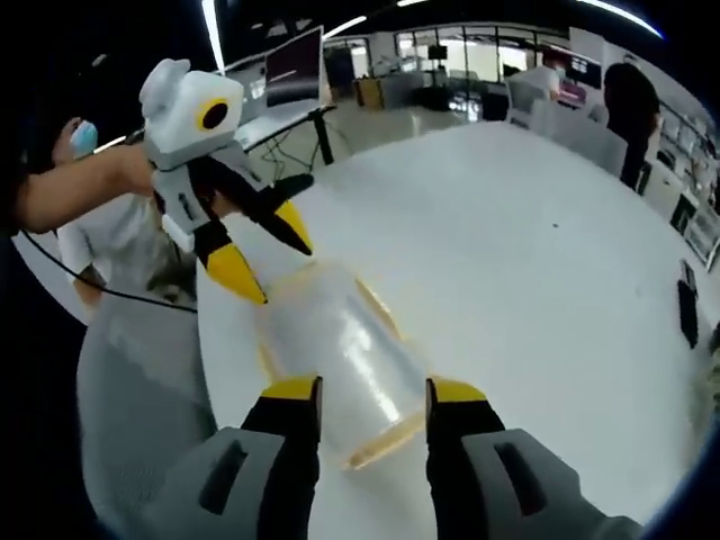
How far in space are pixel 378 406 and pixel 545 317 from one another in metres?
0.215

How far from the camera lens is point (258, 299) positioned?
148 millimetres

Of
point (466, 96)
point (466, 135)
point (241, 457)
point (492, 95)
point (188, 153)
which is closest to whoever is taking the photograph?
point (241, 457)

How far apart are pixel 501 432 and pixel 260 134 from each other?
62.3 centimetres

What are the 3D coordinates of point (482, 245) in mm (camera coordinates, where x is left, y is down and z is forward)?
(-160, -39, 311)

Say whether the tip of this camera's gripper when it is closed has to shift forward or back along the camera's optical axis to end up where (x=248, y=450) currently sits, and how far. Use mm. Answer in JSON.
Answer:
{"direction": "back", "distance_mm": 84}

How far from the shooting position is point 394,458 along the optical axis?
0.543 ft

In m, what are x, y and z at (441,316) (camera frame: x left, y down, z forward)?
(-0.080, 0.048, 0.253)

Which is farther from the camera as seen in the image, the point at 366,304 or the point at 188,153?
the point at 366,304

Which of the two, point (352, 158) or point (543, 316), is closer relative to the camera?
point (543, 316)

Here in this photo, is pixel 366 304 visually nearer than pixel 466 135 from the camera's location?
Yes

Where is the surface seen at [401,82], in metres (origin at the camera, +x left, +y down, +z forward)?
(-0.628, -3.826, 3.611)

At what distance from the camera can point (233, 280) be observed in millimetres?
136

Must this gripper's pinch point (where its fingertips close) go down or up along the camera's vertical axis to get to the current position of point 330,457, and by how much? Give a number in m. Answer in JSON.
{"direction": "down", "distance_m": 0.116}

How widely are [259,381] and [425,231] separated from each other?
0.996ft

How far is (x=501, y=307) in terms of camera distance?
0.246 m

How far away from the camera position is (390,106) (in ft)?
12.903

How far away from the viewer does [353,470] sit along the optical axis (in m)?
0.161

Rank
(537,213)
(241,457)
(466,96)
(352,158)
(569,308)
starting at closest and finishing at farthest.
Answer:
(241,457)
(569,308)
(537,213)
(352,158)
(466,96)

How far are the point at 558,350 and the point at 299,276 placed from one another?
0.346 metres

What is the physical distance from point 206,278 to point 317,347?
0.271 m

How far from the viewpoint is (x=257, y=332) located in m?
0.273

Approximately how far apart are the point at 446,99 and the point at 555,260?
16.380 ft

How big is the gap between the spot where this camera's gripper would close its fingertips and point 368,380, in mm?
106

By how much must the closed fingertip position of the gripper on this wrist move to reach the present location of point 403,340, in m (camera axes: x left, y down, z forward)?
(-0.024, 0.015, 0.115)

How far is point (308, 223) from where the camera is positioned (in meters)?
0.403

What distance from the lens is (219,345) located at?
0.266 metres
